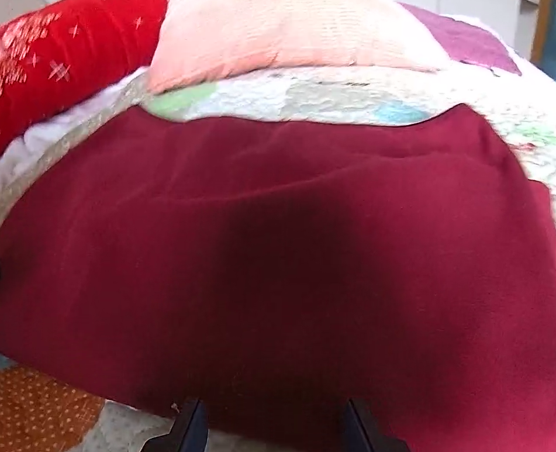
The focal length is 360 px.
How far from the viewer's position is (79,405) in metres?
0.148

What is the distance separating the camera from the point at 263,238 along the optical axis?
0.639 feet

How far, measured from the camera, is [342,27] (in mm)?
430

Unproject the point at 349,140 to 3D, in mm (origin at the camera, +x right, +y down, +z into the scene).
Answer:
(55, -68, 270)

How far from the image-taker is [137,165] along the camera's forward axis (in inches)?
10.48

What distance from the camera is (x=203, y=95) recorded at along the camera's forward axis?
38.6 centimetres

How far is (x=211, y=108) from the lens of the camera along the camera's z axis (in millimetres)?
362

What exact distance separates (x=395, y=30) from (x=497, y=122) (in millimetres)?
206

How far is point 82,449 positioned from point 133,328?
0.231 feet

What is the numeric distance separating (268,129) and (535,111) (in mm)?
389

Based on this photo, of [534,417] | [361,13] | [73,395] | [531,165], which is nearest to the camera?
[534,417]

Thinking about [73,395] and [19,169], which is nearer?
[73,395]

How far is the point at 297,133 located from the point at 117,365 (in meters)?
0.211

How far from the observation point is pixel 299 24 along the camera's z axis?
16.66 inches

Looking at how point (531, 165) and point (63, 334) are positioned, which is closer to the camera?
point (63, 334)

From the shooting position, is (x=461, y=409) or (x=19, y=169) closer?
(x=461, y=409)

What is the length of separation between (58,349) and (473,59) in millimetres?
689

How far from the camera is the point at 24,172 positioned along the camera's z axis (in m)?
0.326

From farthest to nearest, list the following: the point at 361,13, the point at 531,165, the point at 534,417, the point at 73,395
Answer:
the point at 361,13, the point at 531,165, the point at 73,395, the point at 534,417

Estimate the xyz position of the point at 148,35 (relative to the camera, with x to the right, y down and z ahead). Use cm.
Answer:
(-21.5, -34.7, 53.5)

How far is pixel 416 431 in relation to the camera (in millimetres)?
121

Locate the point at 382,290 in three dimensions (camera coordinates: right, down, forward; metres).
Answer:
(0.051, 0.030, 0.166)

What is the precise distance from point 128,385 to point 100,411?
2.3 cm
